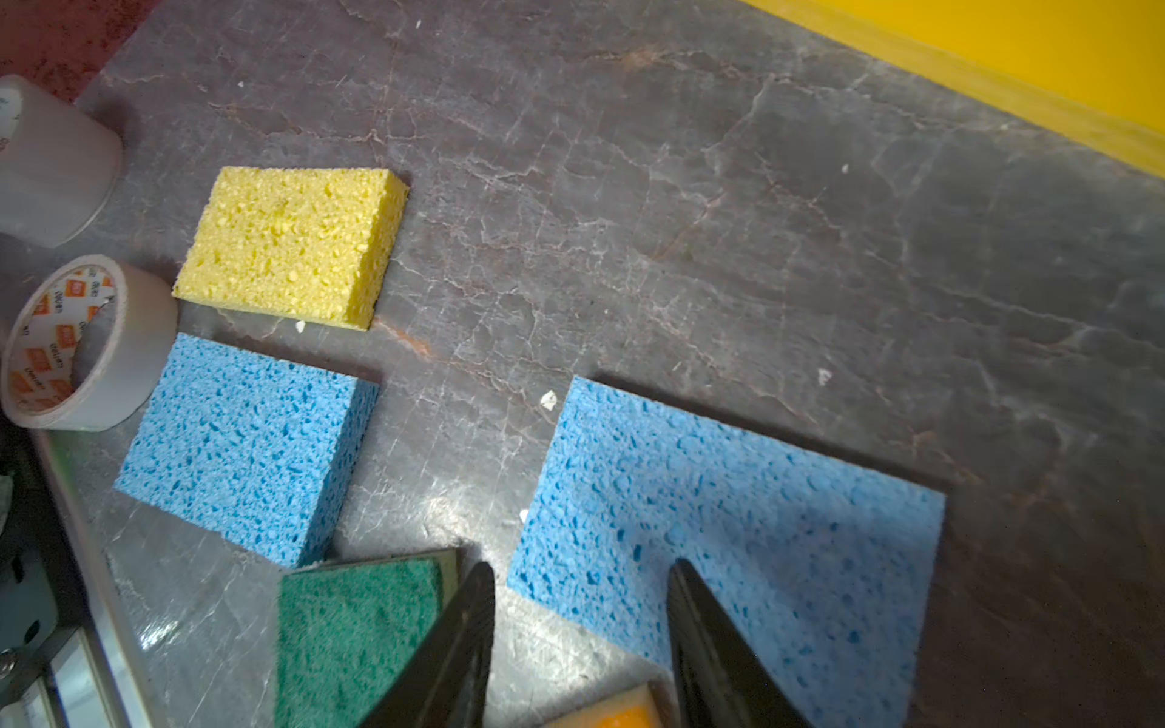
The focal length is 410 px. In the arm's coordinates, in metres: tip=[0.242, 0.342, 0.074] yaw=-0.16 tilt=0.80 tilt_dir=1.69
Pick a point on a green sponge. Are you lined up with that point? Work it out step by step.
Green sponge: at (358, 613)
Going straight down, the gripper lands at: (610, 554)
Offset right in the picture ≈ -0.095 m
Offset up in the picture ≈ -0.020 m
Picture right, in the arm's axes = (cos(yaw), sin(yaw)) = (cos(-0.16), sin(-0.16)) = (0.987, -0.159)
Picture up, in the arm's axes = (-sin(yaw), cos(yaw)) = (0.159, 0.987)
Move = offset right × picture right + offset up × picture up = -0.095 × (0.987, -0.159) + (-0.020) × (0.159, 0.987) = (-0.097, -0.005) m
Goal = tip + move = (0.242, 0.342) + (-0.097, -0.005) = (0.145, 0.337) m
Distance to move = √((-0.097)² + (-0.005)²) = 0.097 m
Lined up (within 0.02 m)? 0.097 ≥ 0.02, so no
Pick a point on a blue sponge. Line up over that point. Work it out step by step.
Blue sponge: at (240, 458)
Going straight down, the gripper lands at: (610, 554)
Offset right in the picture ≈ -0.169 m
Offset up in the picture ≈ 0.033 m
Picture right, in the arm's axes = (cos(yaw), sin(yaw)) = (cos(-0.16), sin(-0.16)) = (0.987, -0.159)
Picture up, in the arm's axes = (-sin(yaw), cos(yaw)) = (0.159, 0.987)
Move = offset right × picture right + offset up × picture up = -0.169 × (0.987, -0.159) + 0.033 × (0.159, 0.987) = (-0.162, 0.059) m
Goal = tip + move = (0.242, 0.342) + (-0.162, 0.059) = (0.080, 0.401) m
Distance to move = √((-0.162)² + 0.059²) = 0.172 m
Lined up to begin with (within 0.02 m)? 0.172 ≥ 0.02, so no
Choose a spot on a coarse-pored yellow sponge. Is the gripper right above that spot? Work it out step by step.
Coarse-pored yellow sponge: at (297, 231)
Going straight down, the gripper lands at: (610, 554)
Offset right in the picture ≈ -0.156 m
Offset up in the picture ≈ 0.140 m
Picture right, in the arm's axes = (cos(yaw), sin(yaw)) = (cos(-0.16), sin(-0.16)) = (0.987, -0.159)
Picture up, in the arm's axes = (-sin(yaw), cos(yaw)) = (0.159, 0.987)
Move = offset right × picture right + offset up × picture up = -0.156 × (0.987, -0.159) + 0.140 × (0.159, 0.987) = (-0.132, 0.163) m
Goal = tip + move = (0.242, 0.342) + (-0.132, 0.163) = (0.110, 0.505) m
Distance to move = √((-0.132)² + 0.163²) = 0.210 m
Lined up (within 0.02 m)? 0.210 ≥ 0.02, so no
